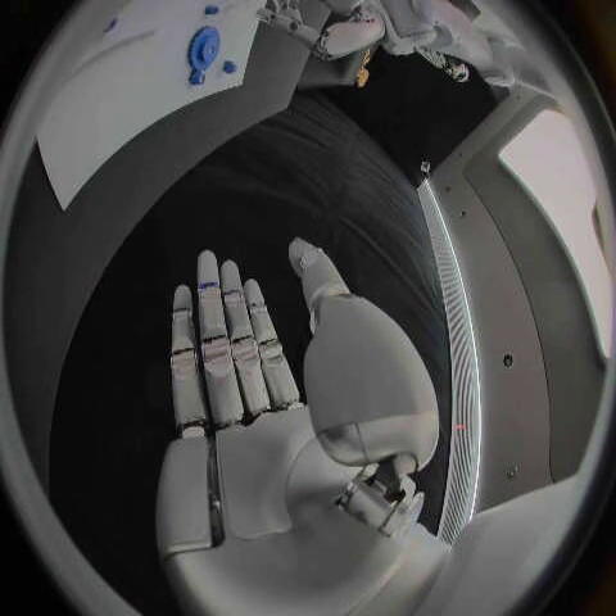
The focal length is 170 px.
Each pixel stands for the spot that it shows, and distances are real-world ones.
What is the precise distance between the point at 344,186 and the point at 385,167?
1.245m

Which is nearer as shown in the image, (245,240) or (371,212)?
(245,240)

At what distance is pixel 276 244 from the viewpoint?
714mm

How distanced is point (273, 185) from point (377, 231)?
0.762m

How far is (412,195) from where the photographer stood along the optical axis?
2.025 m

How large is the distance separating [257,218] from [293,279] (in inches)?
10.87

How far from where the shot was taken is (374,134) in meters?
2.017

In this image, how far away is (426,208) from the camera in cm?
202.3

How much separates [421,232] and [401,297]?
3.770 ft

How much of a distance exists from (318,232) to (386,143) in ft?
7.927

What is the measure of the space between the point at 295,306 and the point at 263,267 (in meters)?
0.174

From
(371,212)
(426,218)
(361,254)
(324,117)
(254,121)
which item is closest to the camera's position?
(254,121)

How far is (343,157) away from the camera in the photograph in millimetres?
1302

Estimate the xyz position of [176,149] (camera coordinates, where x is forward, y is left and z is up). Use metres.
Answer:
(0.209, 0.231, 0.227)

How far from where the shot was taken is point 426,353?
0.965 meters

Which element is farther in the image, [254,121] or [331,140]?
[331,140]

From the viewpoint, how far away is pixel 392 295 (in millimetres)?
975

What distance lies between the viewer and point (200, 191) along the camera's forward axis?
2.047 ft

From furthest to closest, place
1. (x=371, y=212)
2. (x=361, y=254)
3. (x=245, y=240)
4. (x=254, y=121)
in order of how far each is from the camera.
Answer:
(x=371, y=212) → (x=361, y=254) → (x=245, y=240) → (x=254, y=121)

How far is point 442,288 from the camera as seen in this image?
4.823ft

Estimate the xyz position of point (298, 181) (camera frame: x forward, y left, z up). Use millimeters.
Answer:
(912, 38, 588)

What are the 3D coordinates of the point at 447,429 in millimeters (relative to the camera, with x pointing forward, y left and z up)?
(798, -942, -650)
